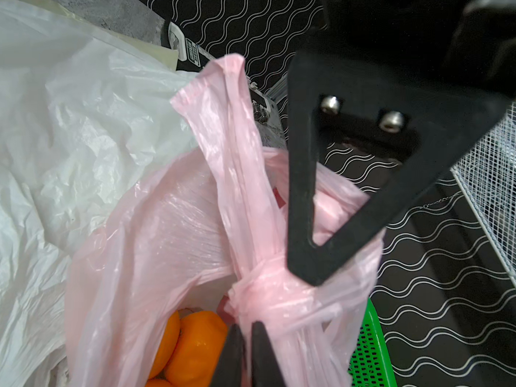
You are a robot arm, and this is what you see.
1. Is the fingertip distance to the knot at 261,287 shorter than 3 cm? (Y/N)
Y
